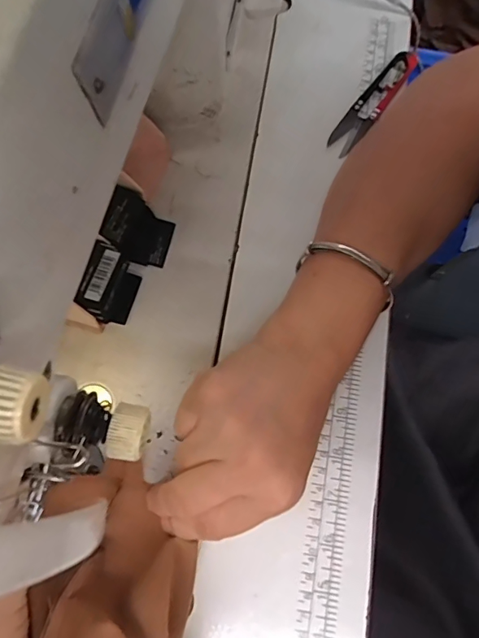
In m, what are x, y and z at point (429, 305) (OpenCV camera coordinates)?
(0.405, -0.028, 0.993)

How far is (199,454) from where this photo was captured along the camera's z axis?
0.231 meters

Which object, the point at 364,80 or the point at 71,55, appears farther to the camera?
the point at 364,80

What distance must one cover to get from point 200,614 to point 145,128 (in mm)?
305

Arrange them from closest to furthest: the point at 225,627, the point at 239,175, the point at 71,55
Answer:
the point at 71,55 → the point at 225,627 → the point at 239,175

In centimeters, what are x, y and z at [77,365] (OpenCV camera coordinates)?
(-10.6, 3.0, 30.2)

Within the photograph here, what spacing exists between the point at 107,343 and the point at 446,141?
252 millimetres

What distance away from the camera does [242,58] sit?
372 mm

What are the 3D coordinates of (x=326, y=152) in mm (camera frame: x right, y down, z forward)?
(66, -126, 352)

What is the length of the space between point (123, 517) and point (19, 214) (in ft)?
0.706

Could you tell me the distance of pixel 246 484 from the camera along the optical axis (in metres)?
0.218

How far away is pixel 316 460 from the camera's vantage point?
0.959 ft

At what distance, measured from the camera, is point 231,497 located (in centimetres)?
22.4

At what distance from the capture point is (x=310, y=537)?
278 millimetres

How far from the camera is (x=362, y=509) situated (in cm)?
28.7

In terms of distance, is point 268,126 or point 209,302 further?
point 268,126

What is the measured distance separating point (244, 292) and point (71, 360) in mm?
123

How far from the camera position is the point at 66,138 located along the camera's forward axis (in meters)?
0.128

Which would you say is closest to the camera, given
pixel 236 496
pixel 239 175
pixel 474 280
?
pixel 236 496

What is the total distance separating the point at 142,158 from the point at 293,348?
0.172m

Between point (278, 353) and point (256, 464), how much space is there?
0.211ft

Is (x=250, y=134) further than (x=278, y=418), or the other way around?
(x=250, y=134)

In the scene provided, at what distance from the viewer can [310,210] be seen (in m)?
0.338
